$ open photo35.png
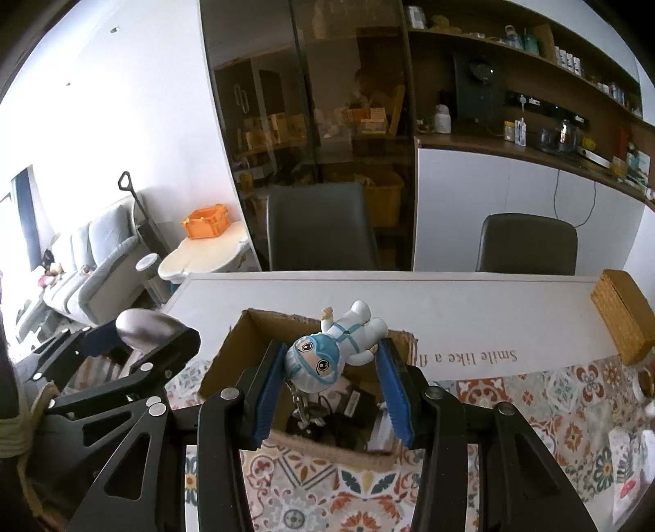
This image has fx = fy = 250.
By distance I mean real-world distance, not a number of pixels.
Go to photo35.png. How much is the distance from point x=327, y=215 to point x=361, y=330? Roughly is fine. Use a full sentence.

distance from point x=327, y=215 to point x=361, y=330 is roughly 82 cm

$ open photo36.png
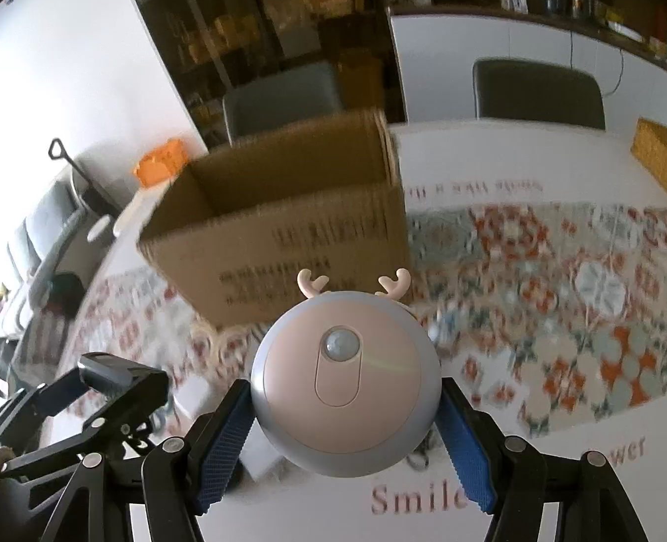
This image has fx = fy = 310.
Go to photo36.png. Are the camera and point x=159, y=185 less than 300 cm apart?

yes

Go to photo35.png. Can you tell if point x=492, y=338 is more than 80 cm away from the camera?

no

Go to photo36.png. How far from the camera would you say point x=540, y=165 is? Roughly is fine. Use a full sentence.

From the look of it, point x=540, y=165 is 41 cm from the camera.

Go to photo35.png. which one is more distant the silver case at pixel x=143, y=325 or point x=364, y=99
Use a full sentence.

From the camera's viewpoint, the farther of the silver case at pixel x=143, y=325 and point x=364, y=99 is point x=364, y=99.

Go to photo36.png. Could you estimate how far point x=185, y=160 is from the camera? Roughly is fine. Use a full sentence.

The z-distance from the camera to point x=185, y=160 is 151 cm.

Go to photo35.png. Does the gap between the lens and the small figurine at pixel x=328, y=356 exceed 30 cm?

no

